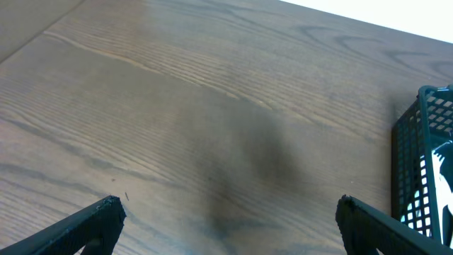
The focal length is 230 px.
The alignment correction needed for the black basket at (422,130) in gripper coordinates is 0.264 m to the right and 0.067 m down.
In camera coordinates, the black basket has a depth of 0.310 m.
